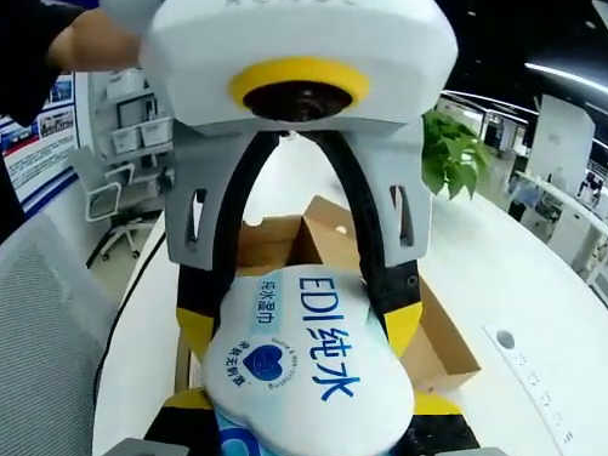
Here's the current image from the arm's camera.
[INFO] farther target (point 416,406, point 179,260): point 179,260
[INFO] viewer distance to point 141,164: 90.4 inches
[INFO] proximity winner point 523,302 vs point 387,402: point 387,402
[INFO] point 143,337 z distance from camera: 11.0 inches
